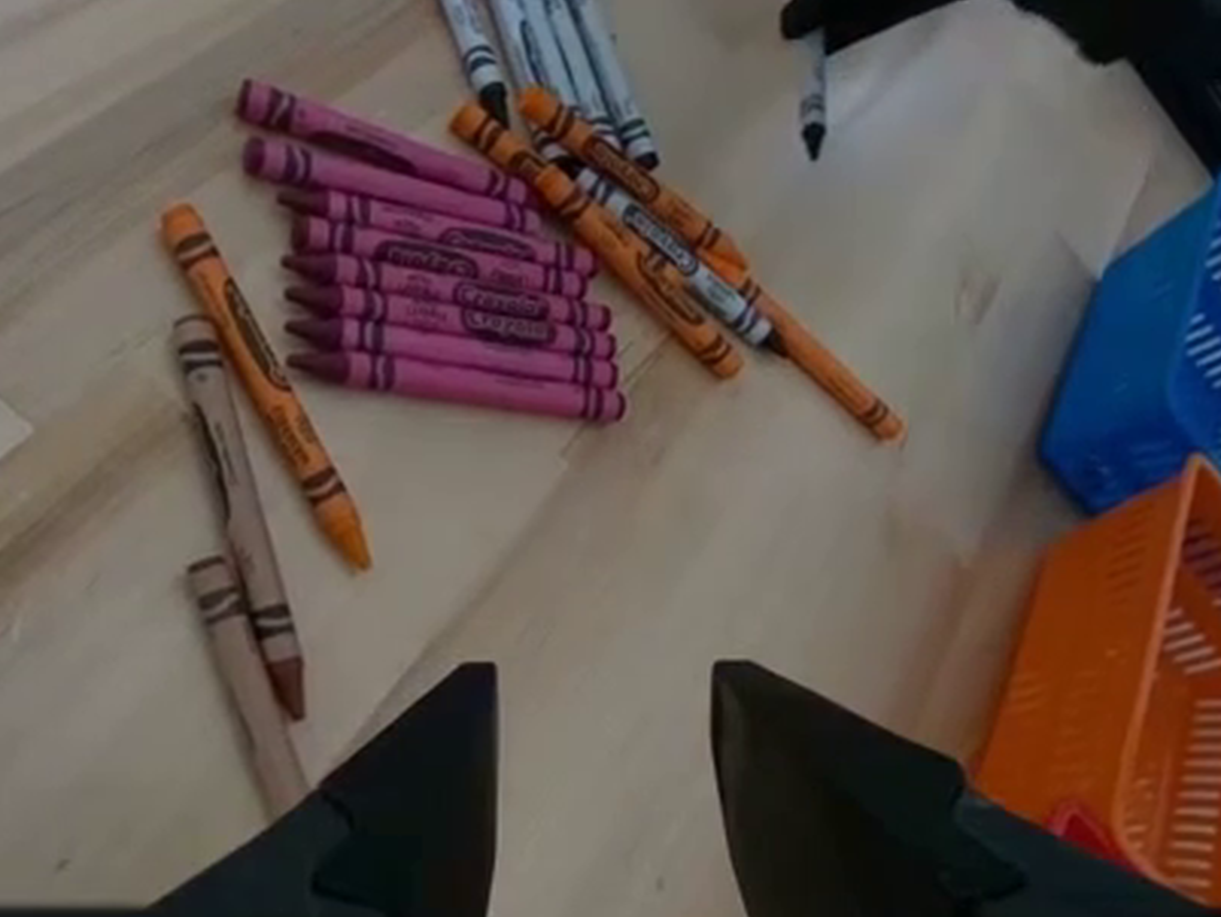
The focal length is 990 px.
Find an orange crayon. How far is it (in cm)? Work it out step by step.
Location: (645, 271)
Edge pixels: (463, 106), (739, 362)
Apparent size = √((739 - 463)² + (362 - 106)²) = 376 px
Physical size ≈ 10.9 cm
Distance from the camera = focal length × physical size / apparent size = 990 × 10.9 / 376 = 28.7 cm
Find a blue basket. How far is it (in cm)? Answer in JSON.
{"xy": [1219, 368], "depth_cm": 44.2}
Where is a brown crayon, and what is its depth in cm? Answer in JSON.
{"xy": [211, 578], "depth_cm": 20.8}
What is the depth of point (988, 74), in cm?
43.9
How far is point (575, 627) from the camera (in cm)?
25.5
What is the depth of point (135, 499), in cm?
20.8
